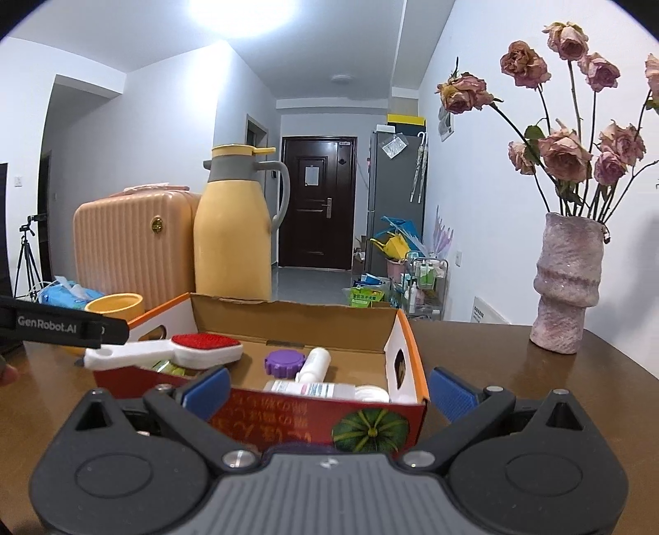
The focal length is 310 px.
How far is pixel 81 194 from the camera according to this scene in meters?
2.662

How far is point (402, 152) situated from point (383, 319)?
279.6 centimetres

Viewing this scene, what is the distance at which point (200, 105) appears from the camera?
232.0cm

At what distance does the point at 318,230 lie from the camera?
468.4cm

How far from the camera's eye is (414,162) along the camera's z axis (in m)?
2.741

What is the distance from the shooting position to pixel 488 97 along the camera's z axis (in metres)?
0.308

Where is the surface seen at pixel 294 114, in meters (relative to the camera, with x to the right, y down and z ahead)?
(-0.568, -2.893, 4.207)

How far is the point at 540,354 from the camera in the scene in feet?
1.428

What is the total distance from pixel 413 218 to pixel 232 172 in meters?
2.679

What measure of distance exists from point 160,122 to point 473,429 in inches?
134.83

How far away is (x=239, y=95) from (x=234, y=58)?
46.9cm

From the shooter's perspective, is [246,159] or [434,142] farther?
[434,142]

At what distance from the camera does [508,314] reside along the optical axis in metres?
1.072

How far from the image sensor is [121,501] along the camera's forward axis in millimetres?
35

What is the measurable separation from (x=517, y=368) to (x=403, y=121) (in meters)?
3.085

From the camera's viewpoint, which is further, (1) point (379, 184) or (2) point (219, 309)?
(1) point (379, 184)

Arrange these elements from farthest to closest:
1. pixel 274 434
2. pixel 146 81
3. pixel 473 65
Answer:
pixel 146 81, pixel 473 65, pixel 274 434

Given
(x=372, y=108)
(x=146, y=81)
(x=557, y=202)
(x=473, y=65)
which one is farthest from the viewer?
(x=372, y=108)

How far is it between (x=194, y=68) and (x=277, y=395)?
11.079 feet

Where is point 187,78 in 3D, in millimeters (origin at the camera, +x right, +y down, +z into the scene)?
(-1442, -2202, 2243)

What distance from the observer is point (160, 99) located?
231.8 centimetres

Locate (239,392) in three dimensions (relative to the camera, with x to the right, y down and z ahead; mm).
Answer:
(-69, 72, 217)

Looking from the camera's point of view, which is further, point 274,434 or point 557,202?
point 557,202
